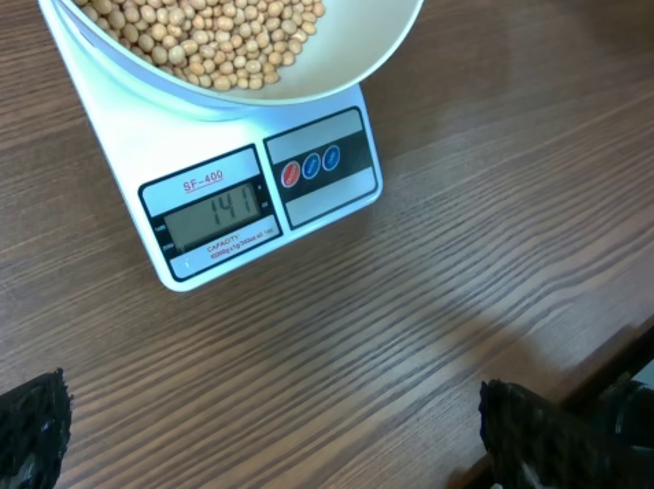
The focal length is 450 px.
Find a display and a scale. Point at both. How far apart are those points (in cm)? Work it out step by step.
Display: pixel (204, 221), depth ~ 24.0 cm
Scale: pixel (237, 178), depth ~ 24.4 cm
Offset across the image ~ 2.9 cm
Depth offset = 24.4 - 24.0 = 0.4 cm
Straight-line distance = sqrt(offset across the image**2 + depth offset**2) = sqrt(2.9**2 + 0.4**2) = 2.9 cm
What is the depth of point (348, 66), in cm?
19.1
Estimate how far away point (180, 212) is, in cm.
23.3
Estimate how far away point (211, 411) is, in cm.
26.7
